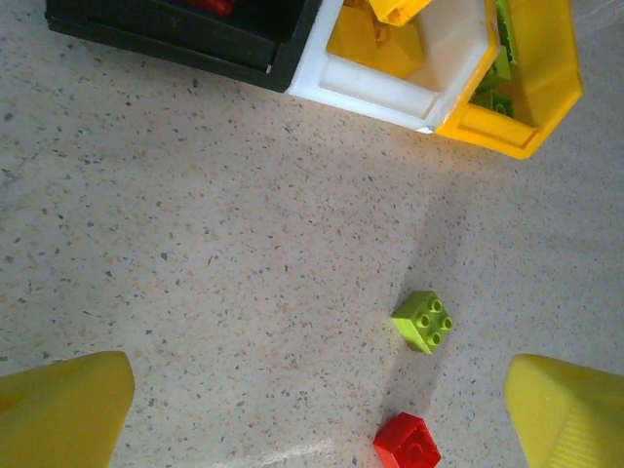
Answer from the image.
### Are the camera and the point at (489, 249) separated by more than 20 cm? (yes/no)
yes

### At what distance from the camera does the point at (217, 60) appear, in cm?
20.2 cm

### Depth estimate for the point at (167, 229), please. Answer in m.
0.207 m

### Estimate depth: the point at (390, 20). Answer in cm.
25.0 cm

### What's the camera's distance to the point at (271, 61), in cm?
21.1 cm

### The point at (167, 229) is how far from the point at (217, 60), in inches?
3.7 in

